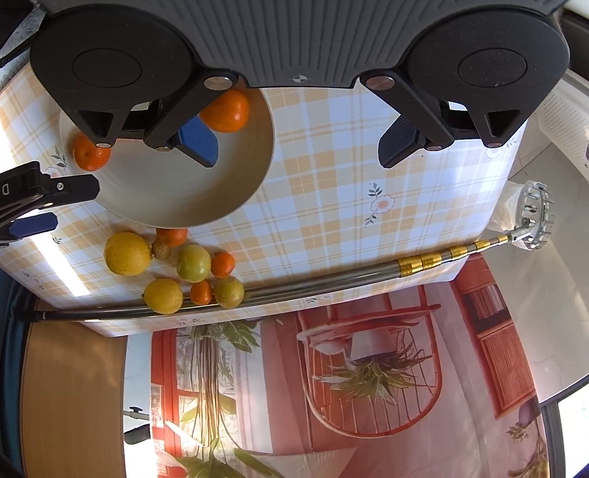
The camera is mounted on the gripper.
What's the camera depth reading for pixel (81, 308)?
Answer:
The camera is 48.2 centimetres from pixel (81, 308).
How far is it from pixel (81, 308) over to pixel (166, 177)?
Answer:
It comes to 50.2 centimetres.
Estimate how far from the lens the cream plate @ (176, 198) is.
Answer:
The depth is 28.4 centimetres.
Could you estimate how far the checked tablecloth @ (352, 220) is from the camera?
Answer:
Maybe 37.8 centimetres.
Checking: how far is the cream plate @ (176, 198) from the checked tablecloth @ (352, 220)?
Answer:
Roughly 23.2 centimetres.
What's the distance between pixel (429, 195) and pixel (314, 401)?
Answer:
About 70.6 centimetres apart.
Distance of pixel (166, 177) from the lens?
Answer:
Estimated at 26.6 centimetres.
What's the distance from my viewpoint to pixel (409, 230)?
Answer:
41.3 centimetres from the camera.
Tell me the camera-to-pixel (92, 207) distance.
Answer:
28.4 centimetres.
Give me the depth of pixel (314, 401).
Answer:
Somewhere near 73.5 centimetres.
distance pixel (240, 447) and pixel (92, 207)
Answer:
Just about 79.2 centimetres.
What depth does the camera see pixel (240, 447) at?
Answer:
Its depth is about 63.9 centimetres.
